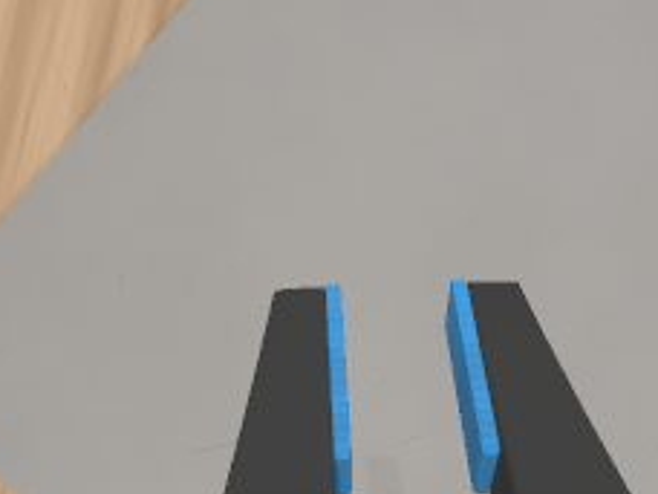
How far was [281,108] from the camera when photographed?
258 mm

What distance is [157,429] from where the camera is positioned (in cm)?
26.5

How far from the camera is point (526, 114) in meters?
0.251

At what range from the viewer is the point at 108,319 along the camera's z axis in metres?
0.266

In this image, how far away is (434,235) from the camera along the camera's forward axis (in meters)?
0.255

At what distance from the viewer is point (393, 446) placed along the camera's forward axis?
25.7 centimetres
